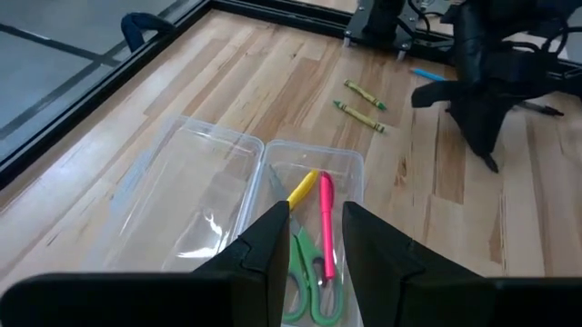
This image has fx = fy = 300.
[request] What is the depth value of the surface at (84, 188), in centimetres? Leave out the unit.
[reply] 38.5
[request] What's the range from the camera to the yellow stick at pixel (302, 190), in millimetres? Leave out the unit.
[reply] 382
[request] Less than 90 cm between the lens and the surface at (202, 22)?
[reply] Yes.
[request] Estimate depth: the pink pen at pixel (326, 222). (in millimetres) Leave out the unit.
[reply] 356
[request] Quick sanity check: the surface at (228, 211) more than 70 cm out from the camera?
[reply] No.
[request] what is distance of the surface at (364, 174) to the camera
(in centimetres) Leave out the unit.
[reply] 41.5
